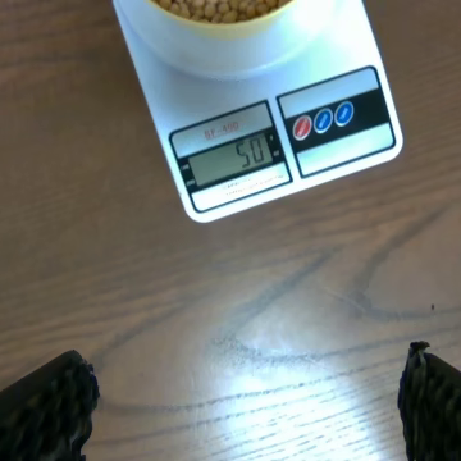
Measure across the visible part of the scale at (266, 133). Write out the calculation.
True size ~ 15.0 cm
Edges: (151, 114), (374, 40)
Apparent size = sqrt((374 - 151)**2 + (114 - 40)**2) = 235 px
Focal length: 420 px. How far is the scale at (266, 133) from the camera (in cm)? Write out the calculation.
Distance from the camera = focal length * true size / apparent size = 420 * 15.0 / 235 = 26.8 cm
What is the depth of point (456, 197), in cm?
29.1
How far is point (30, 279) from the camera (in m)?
0.289
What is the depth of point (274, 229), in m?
0.290
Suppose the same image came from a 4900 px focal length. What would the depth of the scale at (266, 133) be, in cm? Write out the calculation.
Distance from the camera = focal length * true size / apparent size = 4900 * 15.0 / 235 = 312.8 cm
